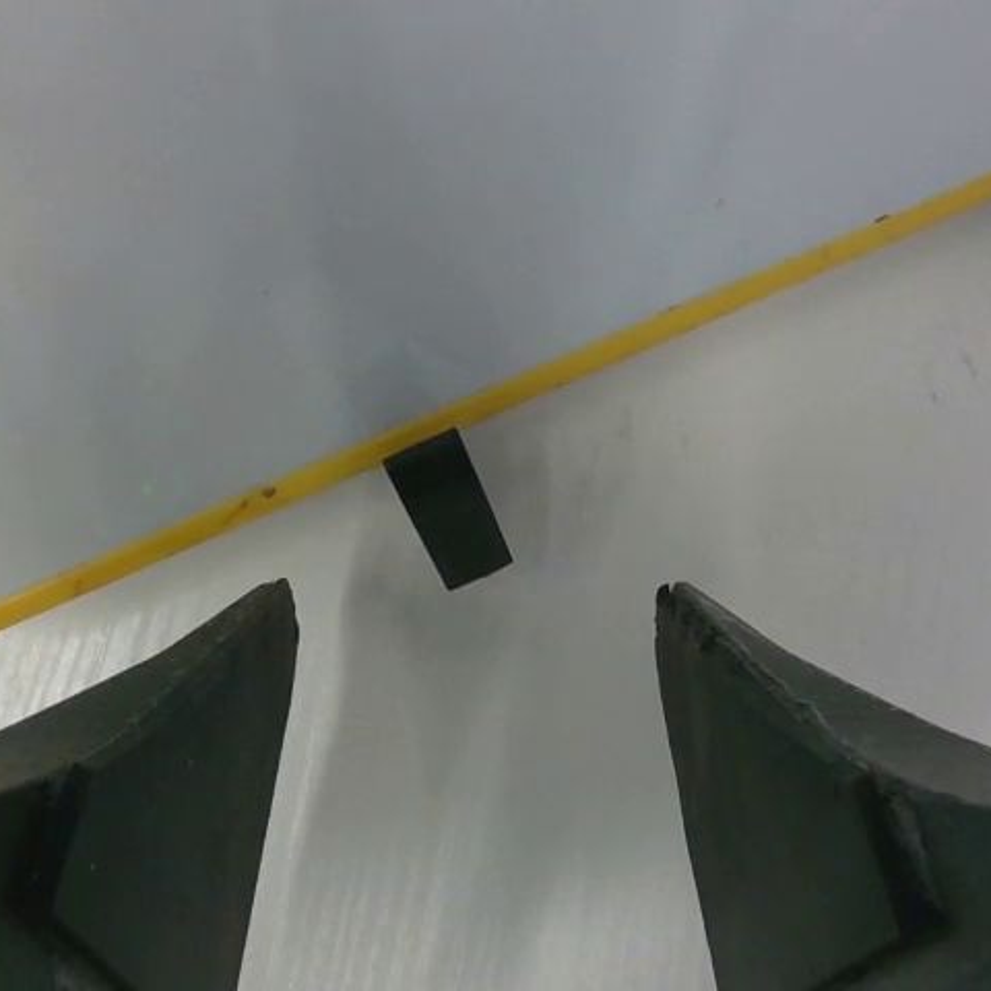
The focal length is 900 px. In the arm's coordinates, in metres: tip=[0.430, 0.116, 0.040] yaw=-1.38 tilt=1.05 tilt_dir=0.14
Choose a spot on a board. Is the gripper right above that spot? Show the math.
Board: at (77, 263)
Where the gripper would land: (463, 605)
Gap right in the picture ~ -0.052 m
Gap up in the picture ~ 0.040 m
Picture right, in the arm's axes = (cos(yaw), sin(yaw)) = (cos(-1.38), sin(-1.38)) = (0.190, -0.982)
Picture up, in the arm's axes = (-sin(yaw), cos(yaw)) = (0.982, 0.190)
Move = gap right * picture right + gap up * picture up = -0.052 * (0.190, -0.982) + 0.040 * (0.982, 0.190) = (0.029, 0.059) m
Target = tip + move = (0.430, 0.116) + (0.029, 0.059) = (0.459, 0.175) m
Length of the move = sqrt(0.029**2 + 0.059**2) = 0.066 m
Lined up (within 0.02 m)? 0.066 >= 0.02, so no
